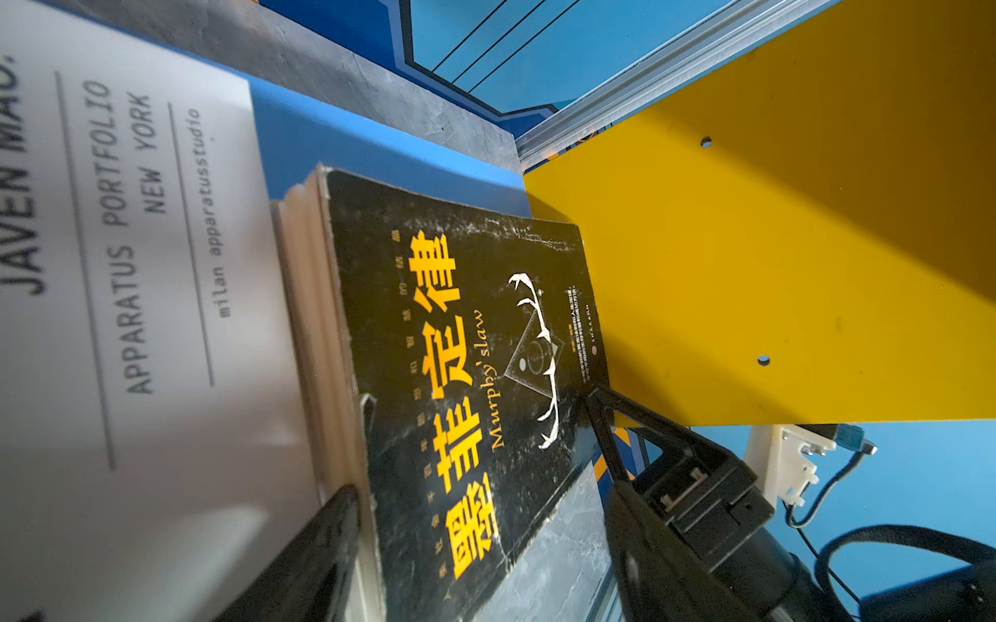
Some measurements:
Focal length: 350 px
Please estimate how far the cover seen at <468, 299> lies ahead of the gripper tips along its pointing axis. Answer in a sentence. Measured along the approach axis, the fingertips are short of the cover seen at <468, 299> by 6.3 cm.
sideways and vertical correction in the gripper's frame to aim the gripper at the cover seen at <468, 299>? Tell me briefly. Move 0.5 cm left and 2.8 cm up.
